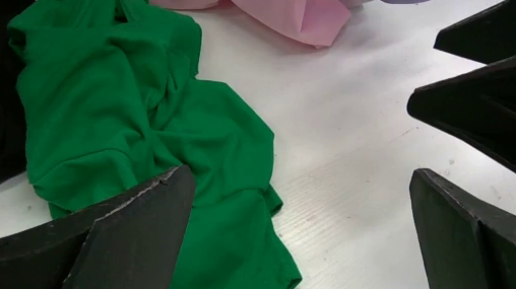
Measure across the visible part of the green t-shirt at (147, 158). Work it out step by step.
Real size ~ 15.7 cm
Edges: (55, 218), (240, 99)
Size in pixels = sqrt((240 - 55)**2 + (218 - 99)**2) = 220 px
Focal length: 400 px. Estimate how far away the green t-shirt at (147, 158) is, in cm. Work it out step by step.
Distance from the camera = focal length * real size / size in pixels = 400 * 15.7 / 220 = 28.5 cm
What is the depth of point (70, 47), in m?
0.273
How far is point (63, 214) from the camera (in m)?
0.274
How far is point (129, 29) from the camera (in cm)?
28.7
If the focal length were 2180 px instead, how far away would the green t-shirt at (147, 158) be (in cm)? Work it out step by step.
Distance from the camera = focal length * real size / size in pixels = 2180 * 15.7 / 220 = 155.6 cm
